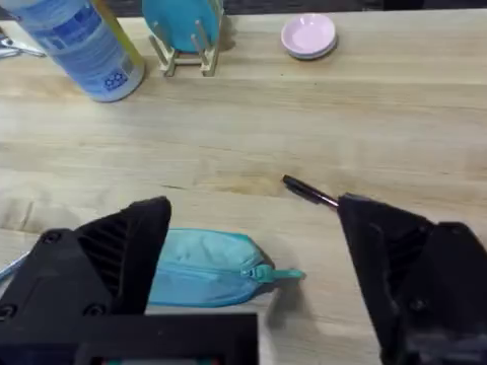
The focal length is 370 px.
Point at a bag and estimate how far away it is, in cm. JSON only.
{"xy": [212, 273], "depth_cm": 35.9}
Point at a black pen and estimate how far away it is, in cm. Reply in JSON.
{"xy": [298, 187], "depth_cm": 45.9}
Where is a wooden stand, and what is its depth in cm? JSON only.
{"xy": [171, 57], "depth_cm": 58.4}
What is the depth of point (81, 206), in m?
0.525
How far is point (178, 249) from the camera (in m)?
0.380
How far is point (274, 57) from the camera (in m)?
0.564
